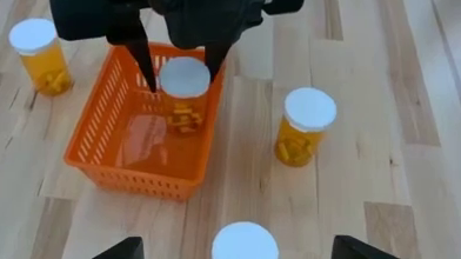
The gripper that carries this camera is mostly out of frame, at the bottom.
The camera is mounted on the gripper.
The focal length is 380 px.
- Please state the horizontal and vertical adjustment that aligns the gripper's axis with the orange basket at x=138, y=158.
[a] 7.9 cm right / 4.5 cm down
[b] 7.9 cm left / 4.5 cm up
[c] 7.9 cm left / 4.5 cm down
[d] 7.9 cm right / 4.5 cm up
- c
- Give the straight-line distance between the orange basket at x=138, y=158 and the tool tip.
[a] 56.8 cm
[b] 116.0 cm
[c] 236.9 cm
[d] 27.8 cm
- d
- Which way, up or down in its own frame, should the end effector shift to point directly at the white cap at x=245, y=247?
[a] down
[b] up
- a
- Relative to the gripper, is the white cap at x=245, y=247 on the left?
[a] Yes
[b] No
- b
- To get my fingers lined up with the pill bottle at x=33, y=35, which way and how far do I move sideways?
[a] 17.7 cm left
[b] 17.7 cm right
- a
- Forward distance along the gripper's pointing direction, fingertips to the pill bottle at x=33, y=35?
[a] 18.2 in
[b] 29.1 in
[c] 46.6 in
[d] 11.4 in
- d
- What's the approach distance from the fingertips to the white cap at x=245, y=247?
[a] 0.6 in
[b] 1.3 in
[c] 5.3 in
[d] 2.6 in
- c
